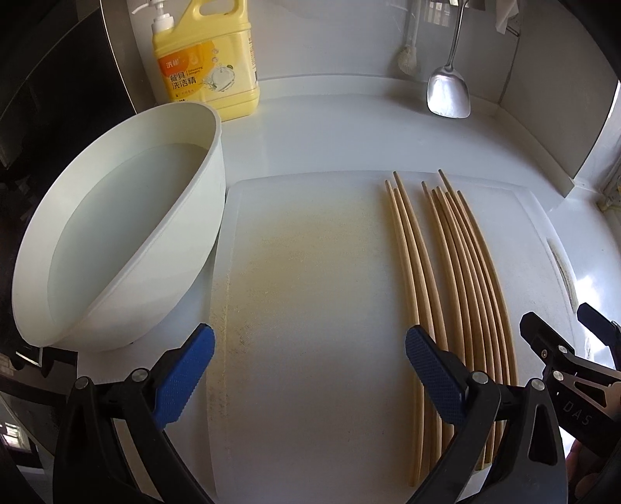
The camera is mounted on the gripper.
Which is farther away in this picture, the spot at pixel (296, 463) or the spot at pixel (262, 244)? The spot at pixel (262, 244)
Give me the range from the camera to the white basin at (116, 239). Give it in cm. About 17.1 centimeters
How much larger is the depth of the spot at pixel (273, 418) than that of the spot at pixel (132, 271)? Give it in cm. About 2.1 centimeters
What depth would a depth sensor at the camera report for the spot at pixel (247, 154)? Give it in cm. About 25.1 centimeters
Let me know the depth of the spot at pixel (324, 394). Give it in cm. About 12.3 centimeters
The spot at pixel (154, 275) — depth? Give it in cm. About 11.3 centimeters
